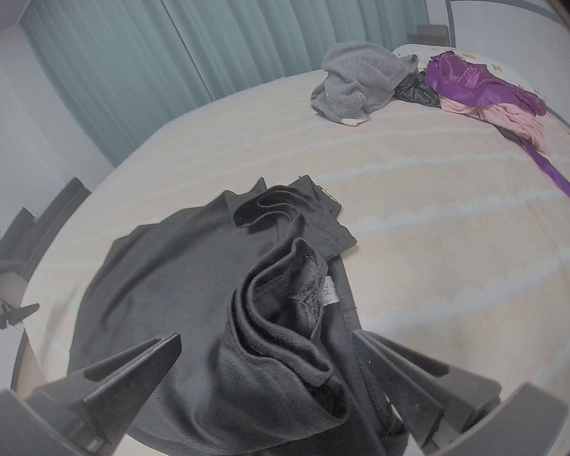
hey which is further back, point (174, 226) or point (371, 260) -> Point (174, 226)
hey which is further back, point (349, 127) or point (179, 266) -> Point (349, 127)
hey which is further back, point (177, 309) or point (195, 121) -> Point (195, 121)
